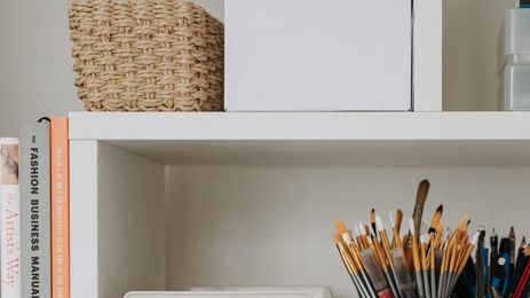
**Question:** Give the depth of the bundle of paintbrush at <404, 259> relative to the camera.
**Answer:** Approximately 120.9cm.

